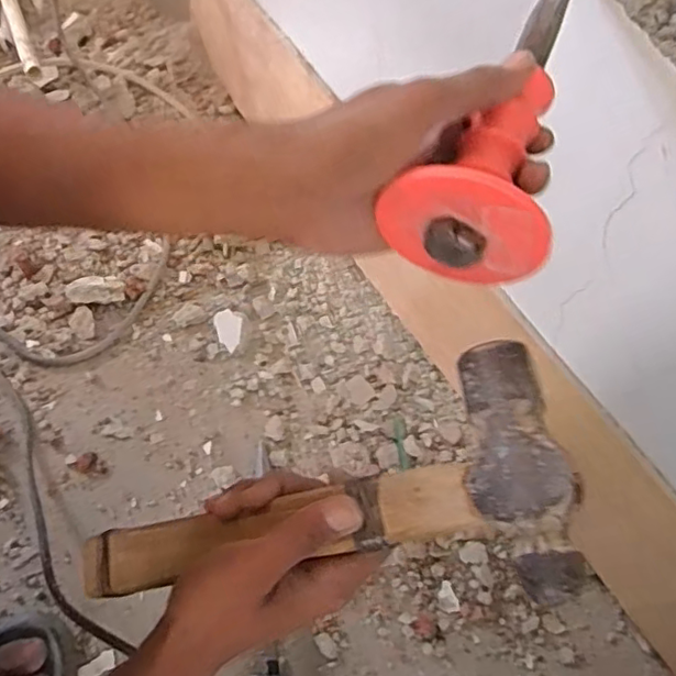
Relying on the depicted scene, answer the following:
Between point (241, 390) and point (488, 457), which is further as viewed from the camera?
point (241, 390)

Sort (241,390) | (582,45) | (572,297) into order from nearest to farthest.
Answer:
(582,45) → (572,297) → (241,390)

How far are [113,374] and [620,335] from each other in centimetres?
47.9

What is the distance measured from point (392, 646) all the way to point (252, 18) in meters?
0.639

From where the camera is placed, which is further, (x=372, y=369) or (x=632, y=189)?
(x=372, y=369)

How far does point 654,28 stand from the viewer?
1.223 feet

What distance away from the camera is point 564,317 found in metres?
0.517

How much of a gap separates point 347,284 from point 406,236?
1.441 ft

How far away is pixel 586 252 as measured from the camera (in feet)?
1.525

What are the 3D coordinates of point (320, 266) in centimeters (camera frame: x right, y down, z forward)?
(-2.2, -8.3, 74.9)

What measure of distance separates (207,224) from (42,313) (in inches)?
17.91

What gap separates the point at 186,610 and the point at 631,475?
380 millimetres

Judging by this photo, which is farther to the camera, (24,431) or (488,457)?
(24,431)

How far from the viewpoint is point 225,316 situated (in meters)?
0.688

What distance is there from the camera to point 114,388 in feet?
2.134

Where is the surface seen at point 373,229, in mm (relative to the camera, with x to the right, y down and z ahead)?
(16, -52, 309)

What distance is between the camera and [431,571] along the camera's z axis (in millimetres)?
604

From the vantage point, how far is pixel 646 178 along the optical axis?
401 millimetres

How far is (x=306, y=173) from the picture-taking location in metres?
0.275

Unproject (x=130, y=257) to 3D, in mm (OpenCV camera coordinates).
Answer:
(-241, -92, 723)

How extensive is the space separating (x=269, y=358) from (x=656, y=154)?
417mm

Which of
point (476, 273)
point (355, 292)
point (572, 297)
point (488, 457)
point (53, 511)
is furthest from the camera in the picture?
point (355, 292)

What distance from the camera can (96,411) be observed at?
2.088 feet
